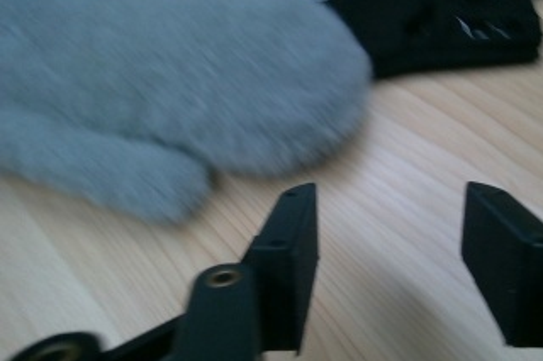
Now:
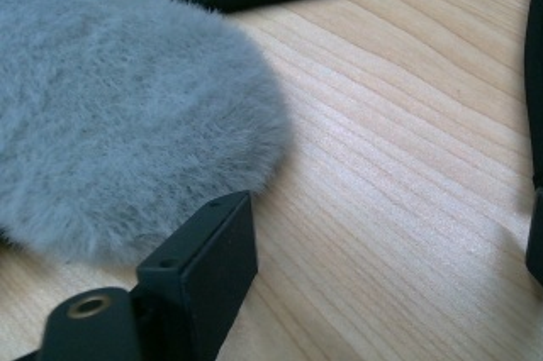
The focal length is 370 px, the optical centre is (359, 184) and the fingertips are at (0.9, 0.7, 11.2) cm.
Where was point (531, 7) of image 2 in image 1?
out of view
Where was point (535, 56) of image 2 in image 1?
out of view
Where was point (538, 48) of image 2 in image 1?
out of view
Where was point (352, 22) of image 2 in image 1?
[414, 113]
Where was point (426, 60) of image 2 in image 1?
[483, 153]
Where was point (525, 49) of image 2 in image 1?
out of view
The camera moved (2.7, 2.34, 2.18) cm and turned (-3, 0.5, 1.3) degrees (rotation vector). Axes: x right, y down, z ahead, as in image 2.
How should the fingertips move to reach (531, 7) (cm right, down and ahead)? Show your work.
Same point in image 1: out of view, so can't triangulate
Estimated depth ≈ 14.1 cm
Right of the camera ≈ 6.7 cm
Down from the camera ≈ -6.8 cm
From the fingertips = (right, down, depth) - fingertips = (6.7, -6.8, 14.1) - (0.9, 0.7, 11.2) = (5.8, -7.5, 2.9) cm
Is that point where the fingertips would close? no
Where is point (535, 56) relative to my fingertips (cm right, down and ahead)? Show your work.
Same point in image 1: out of view, so can't triangulate
Estimated depth ≈ 12.7 cm
Right of the camera = (x - centre x) · depth / focal length = (535 - 359) · 12.7 / 370 = 6.0 cm
Down from the camera = (y - centre y) · depth / focal length = (56 - 184) · 12.7 / 370 = -4.4 cm
From the fingertips = (right, down, depth) - fingertips = (6.0, -4.4, 12.7) - (0.9, 0.7, 11.2) = (5.1, -5.1, 1.5) cm
Is that point where the fingertips would close? no
